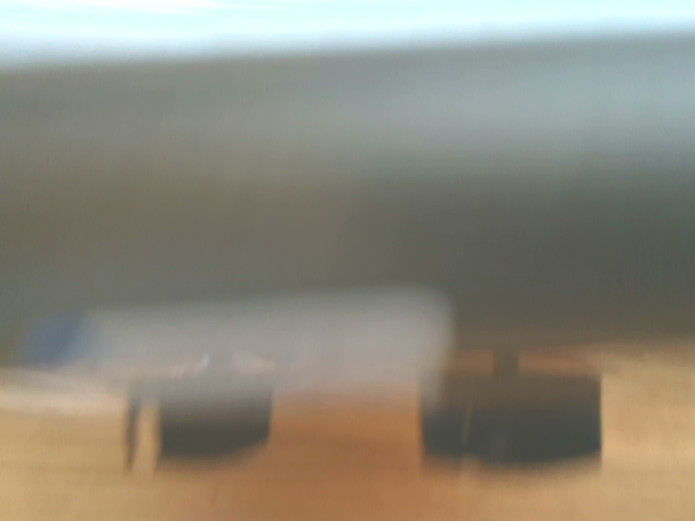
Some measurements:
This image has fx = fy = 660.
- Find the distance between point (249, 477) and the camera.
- 21.1 cm
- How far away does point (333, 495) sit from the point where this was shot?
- 20.9 cm
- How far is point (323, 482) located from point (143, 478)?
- 5.8 cm
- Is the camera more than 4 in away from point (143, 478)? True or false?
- True
